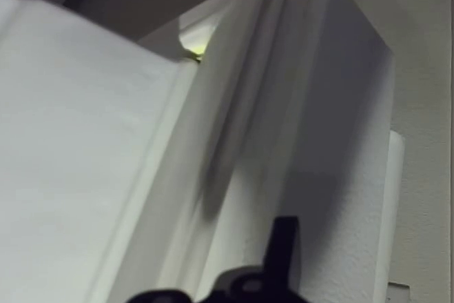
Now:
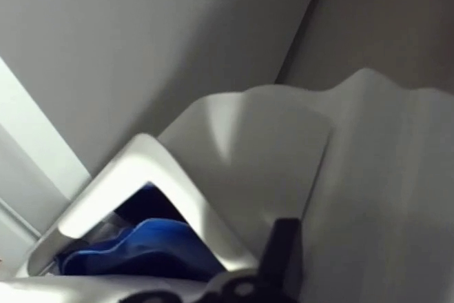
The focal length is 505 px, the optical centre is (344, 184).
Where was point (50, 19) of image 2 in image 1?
out of view
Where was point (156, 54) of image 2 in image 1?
out of view
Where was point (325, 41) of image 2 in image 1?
out of view
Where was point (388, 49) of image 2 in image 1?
out of view
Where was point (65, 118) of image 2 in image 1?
out of view
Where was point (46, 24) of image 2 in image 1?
out of view
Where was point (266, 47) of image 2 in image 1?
out of view
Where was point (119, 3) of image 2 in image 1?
out of view
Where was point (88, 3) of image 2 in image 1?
out of view
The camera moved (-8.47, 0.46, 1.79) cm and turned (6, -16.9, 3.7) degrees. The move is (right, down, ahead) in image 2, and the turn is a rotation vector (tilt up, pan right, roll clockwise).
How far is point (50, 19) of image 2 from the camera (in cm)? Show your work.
Match in image 1: out of view, so can't triangulate
Depth by eye ~ 44.7 cm
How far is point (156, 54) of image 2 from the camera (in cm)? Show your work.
Match in image 1: out of view, so can't triangulate
Depth by eye ~ 62.1 cm
